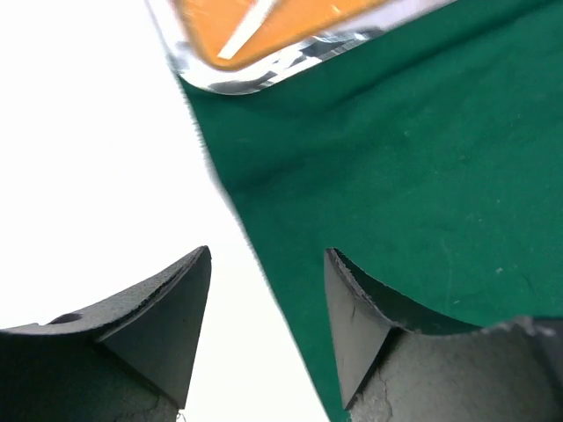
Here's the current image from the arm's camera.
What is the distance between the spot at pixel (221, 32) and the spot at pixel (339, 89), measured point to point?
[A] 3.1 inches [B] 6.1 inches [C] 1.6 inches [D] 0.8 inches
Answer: [A]
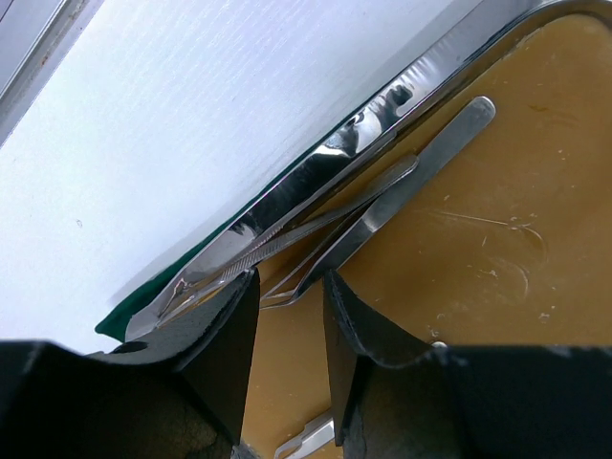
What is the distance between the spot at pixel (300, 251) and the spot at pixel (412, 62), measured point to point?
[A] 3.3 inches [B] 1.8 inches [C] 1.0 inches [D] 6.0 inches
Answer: [A]
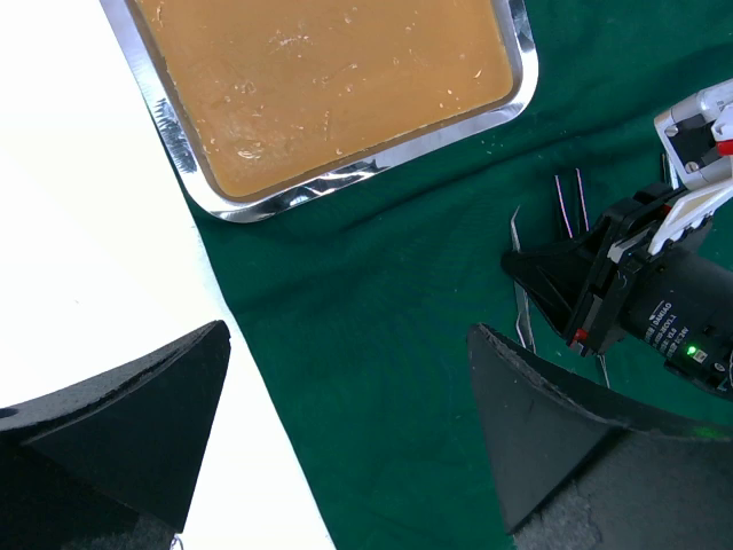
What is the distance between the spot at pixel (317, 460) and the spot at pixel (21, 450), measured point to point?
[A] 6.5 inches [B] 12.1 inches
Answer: [B]
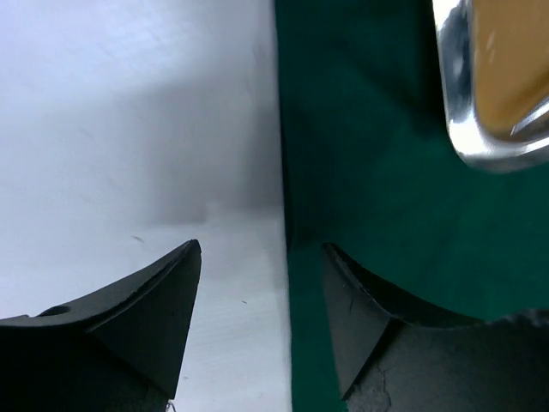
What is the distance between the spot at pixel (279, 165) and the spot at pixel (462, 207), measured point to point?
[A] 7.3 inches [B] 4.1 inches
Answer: [B]
